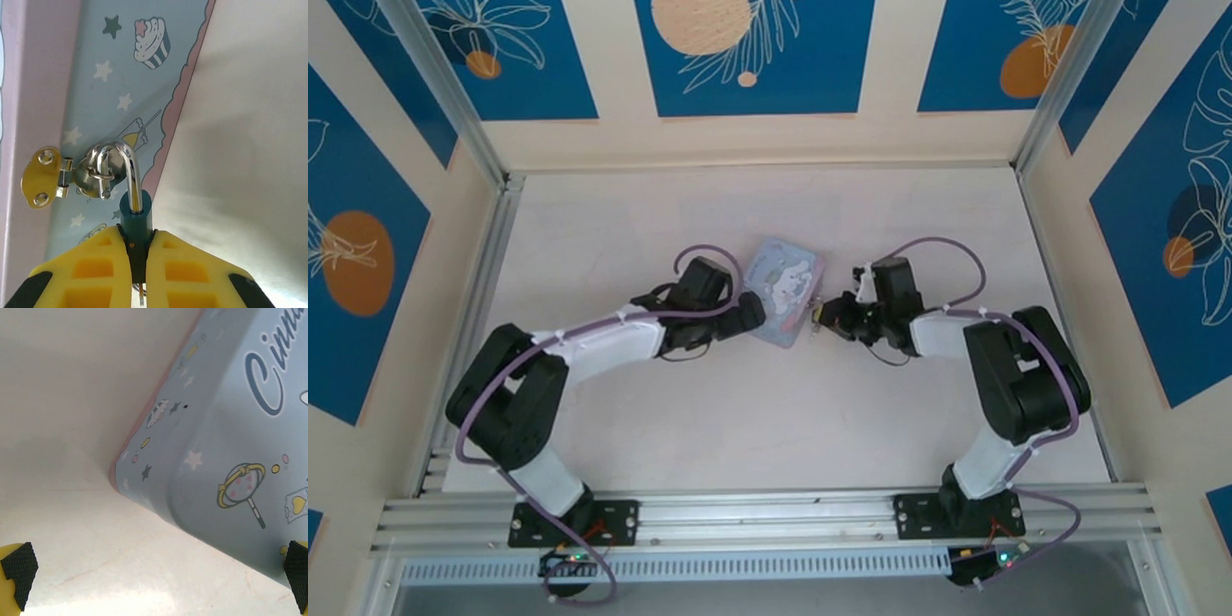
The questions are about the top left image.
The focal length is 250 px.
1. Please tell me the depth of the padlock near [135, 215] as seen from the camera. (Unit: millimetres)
~82 mm
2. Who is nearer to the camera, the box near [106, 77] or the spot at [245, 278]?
The spot at [245, 278]
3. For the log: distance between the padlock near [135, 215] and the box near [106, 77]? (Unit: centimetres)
~4.7 cm
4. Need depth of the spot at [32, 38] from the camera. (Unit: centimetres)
~6.5 cm
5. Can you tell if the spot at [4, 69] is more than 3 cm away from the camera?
Yes
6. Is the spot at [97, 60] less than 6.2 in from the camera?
Yes
